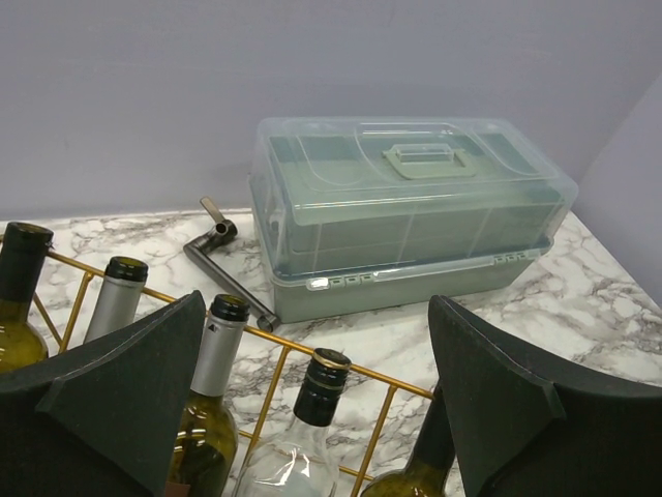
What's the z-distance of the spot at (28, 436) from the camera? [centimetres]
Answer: approximately 6.3 centimetres
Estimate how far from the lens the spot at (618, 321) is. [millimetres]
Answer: approximately 670 millimetres
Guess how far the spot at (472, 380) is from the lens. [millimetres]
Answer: approximately 104 millimetres
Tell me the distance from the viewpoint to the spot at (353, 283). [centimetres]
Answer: approximately 48.5 centimetres
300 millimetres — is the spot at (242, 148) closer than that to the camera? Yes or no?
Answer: no
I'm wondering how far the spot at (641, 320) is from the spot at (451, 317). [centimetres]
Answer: approximately 74.7 centimetres
